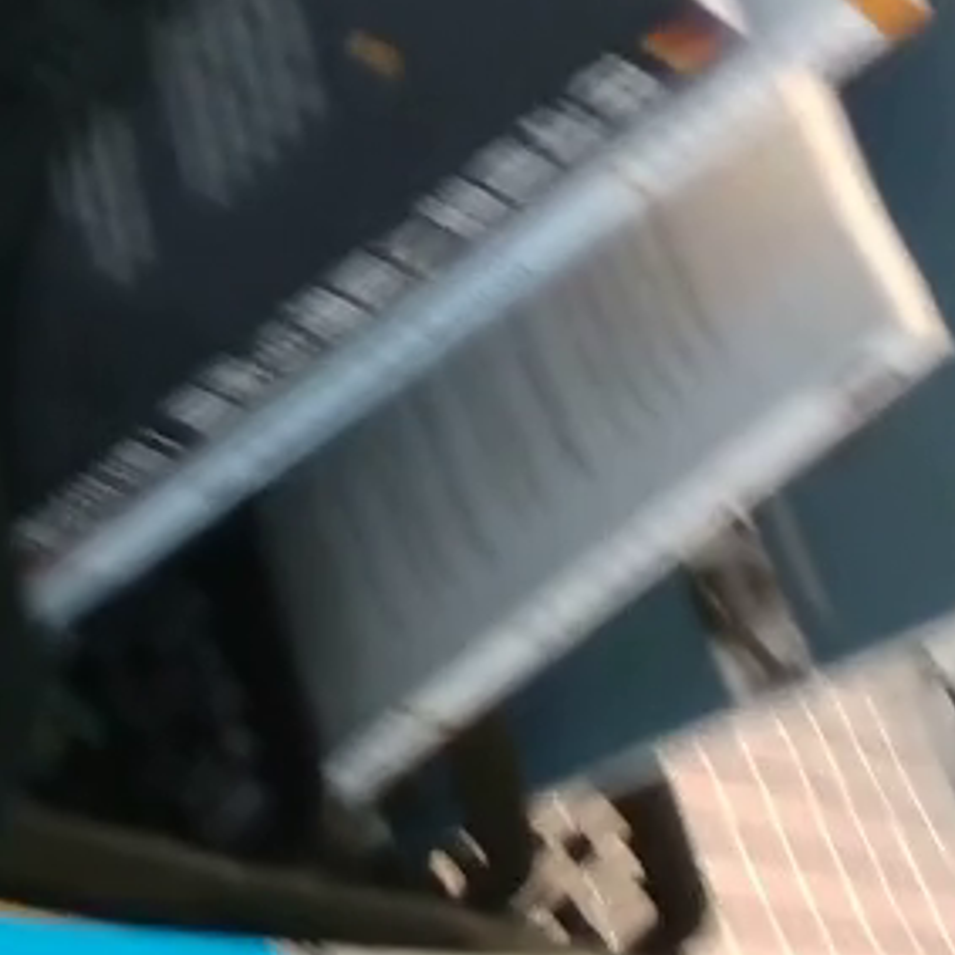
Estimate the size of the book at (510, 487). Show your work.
Real span ≈ 14.4 cm
Edge pixels: (298, 653), (879, 201)
Apparent span = sqrt((879 - 298)^2 + (653 - 201)^2) = 736 px
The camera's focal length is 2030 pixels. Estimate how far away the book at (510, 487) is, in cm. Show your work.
Distance from the camera = focal length * real span / apparent span = 2030 * 14.4 / 736 = 39.7 cm
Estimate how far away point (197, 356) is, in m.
0.361
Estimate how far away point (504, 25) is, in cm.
32.4
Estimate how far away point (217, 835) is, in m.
0.433
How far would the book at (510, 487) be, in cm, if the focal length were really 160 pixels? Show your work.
Distance from the camera = focal length * real span / apparent span = 160 * 14.4 / 736 = 3.1 cm
